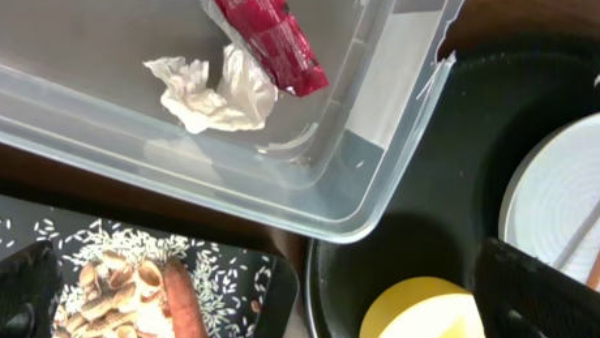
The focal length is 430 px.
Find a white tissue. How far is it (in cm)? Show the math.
Location: (230, 110)
Endpoints: (162, 103), (271, 81)
Size in pixels = √((271 − 162)² + (103 − 81)²) = 111 px
Real size ≈ 7.3 cm
Depth = focal length × real size ÷ size in pixels = 430 × 7.3 ÷ 111 = 28.3 cm
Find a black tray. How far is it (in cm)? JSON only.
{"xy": [522, 86], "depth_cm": 33.4}
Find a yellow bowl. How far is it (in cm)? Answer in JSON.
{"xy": [423, 313], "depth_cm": 30.3}
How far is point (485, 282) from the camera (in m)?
0.09
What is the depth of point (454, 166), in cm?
33.6
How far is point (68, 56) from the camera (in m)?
0.29
